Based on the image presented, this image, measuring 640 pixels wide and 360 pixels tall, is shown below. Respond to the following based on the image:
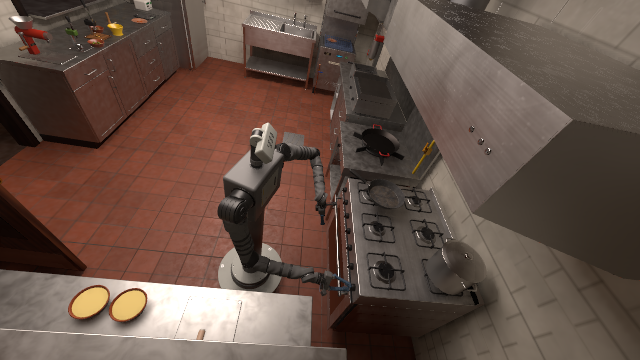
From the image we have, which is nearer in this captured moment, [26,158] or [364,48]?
[26,158]

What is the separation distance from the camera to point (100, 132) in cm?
268.3

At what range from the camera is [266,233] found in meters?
2.461

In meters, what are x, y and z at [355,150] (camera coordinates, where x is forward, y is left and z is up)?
(2.332, -0.335, 0.278)

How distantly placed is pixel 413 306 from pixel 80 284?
1666mm

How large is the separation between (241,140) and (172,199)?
119.8 cm

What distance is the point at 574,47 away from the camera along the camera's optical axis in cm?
99.3

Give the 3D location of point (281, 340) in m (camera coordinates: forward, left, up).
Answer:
(1.102, 0.172, -0.715)

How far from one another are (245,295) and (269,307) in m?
0.131

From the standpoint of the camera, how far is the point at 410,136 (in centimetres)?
250.9

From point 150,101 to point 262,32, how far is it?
79.60 inches

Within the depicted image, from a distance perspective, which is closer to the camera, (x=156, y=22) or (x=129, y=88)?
(x=129, y=88)

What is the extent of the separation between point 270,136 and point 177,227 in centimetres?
172.2

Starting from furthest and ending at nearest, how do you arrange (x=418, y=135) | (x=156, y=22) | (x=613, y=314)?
1. (x=156, y=22)
2. (x=418, y=135)
3. (x=613, y=314)

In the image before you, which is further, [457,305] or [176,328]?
[457,305]

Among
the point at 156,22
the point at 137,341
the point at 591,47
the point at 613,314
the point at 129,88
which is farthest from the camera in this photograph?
the point at 156,22

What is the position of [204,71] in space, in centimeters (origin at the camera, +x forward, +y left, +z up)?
(444.5, 207.7, 195.1)

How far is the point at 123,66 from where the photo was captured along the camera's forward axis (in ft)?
9.438

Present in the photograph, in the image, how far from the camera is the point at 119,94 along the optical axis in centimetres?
286.9

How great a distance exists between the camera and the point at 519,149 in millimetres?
466

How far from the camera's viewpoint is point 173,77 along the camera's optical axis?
409.9 centimetres

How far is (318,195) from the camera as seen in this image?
64.03 inches

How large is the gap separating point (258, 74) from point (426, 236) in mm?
4387
